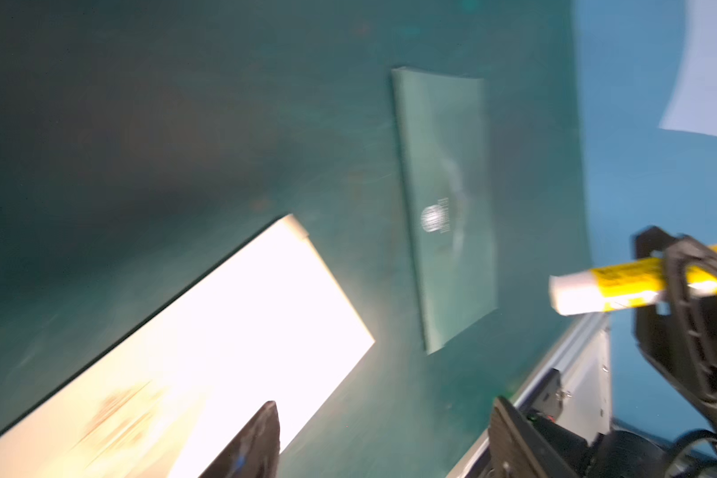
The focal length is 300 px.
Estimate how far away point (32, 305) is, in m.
0.121
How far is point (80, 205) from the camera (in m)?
0.127
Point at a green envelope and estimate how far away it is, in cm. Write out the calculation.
Pixel: (440, 102)
Edges: (437, 74), (466, 327)
Apparent size = √((466 - 437)² + (327 - 74)²) = 255 px
Actual size ≈ 21.8 cm
Distance = focal length · actual size / apparent size = 300 · 21.8 / 255 = 25.6 cm
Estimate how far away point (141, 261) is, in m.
0.141
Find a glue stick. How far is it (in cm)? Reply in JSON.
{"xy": [621, 285], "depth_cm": 18.0}
